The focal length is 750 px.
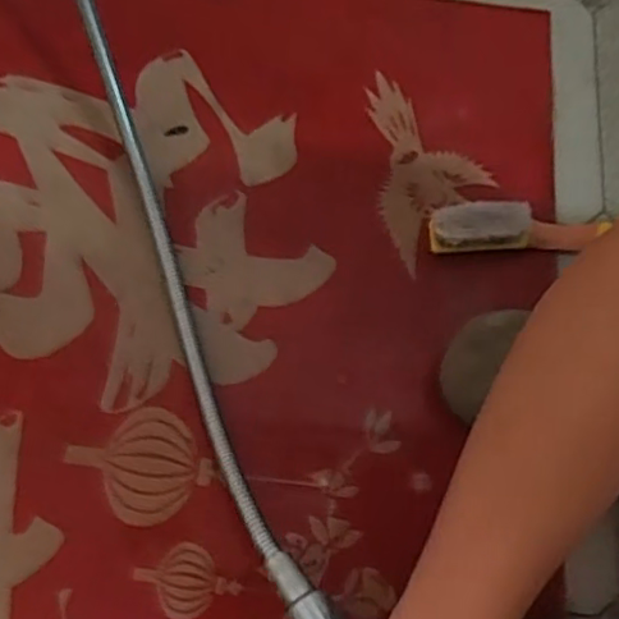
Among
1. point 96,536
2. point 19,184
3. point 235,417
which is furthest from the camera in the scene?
point 19,184

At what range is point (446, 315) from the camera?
59.3 centimetres

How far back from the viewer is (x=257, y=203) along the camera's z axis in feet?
1.995

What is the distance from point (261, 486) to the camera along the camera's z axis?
0.514 meters

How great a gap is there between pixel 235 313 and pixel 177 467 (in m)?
0.125

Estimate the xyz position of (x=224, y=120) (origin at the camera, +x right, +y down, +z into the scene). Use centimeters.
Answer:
(-7.3, -15.9, 64.0)

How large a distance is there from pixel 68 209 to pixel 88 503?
237mm

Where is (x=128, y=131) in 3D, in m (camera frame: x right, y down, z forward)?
(-0.141, -0.138, 0.580)

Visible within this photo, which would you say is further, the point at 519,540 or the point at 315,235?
the point at 315,235

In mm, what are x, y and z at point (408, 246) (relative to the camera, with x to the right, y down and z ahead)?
(79, -50, 616)

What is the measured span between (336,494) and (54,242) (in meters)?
0.291

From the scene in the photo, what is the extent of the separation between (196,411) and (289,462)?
0.076 meters

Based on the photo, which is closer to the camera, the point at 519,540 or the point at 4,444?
the point at 519,540

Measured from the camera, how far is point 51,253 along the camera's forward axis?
570mm

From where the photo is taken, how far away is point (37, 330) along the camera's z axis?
543mm

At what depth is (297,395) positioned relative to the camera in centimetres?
55.6

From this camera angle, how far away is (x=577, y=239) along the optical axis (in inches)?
24.39

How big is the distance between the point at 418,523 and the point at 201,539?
0.151 m

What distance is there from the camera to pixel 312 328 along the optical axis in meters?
0.575

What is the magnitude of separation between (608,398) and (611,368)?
0.015 m

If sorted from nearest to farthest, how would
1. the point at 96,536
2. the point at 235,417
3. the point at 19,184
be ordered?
the point at 96,536 → the point at 235,417 → the point at 19,184

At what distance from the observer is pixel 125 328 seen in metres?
0.549
